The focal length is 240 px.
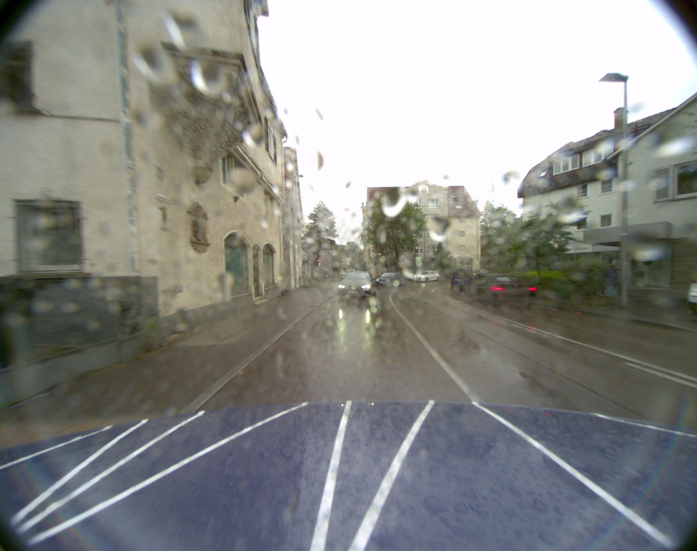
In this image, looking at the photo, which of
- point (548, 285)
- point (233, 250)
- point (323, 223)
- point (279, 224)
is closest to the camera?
point (233, 250)

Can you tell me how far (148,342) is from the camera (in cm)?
430

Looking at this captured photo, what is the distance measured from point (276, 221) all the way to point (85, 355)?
33.2 ft

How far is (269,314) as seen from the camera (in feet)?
29.7

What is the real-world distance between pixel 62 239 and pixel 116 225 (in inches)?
34.1

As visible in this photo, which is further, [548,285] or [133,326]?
[548,285]

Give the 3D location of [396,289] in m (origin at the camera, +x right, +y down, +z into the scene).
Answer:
(3.72, 0.91, 19.39)

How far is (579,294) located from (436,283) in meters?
17.5

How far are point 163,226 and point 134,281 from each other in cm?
120

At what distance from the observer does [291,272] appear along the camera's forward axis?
16.9 m

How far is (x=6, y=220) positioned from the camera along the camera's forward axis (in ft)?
13.5

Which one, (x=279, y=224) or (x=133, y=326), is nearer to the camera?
(x=133, y=326)

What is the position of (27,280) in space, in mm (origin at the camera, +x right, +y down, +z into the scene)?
(-5458, 44, 4140)

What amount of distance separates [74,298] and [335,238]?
172 feet

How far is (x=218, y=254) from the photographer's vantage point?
23.1 feet

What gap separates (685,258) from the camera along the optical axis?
10084 millimetres

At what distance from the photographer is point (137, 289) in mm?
4516

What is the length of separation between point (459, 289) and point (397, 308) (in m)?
12.7

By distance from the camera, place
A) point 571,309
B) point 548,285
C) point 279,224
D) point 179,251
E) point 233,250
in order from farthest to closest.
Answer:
point 279,224
point 548,285
point 571,309
point 233,250
point 179,251

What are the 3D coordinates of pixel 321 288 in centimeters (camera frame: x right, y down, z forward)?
(-247, 87, 2117)

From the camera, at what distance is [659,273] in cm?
1135

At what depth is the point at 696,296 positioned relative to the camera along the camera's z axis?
24.0 feet
